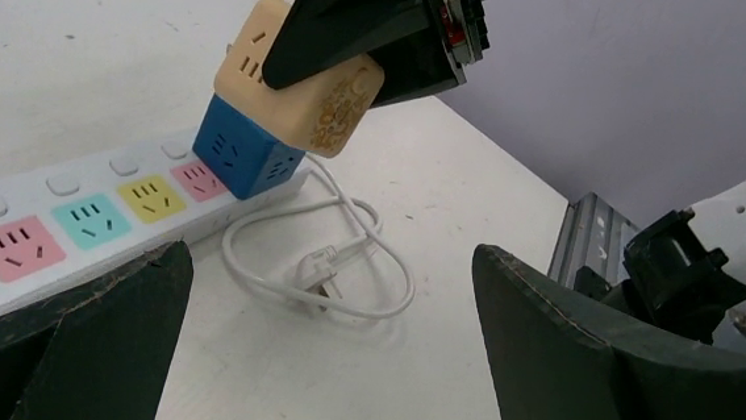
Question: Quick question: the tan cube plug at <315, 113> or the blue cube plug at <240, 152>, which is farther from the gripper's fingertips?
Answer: blue cube plug

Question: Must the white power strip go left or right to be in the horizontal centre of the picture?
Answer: right

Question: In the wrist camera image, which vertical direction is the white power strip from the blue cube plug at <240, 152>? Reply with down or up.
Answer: down

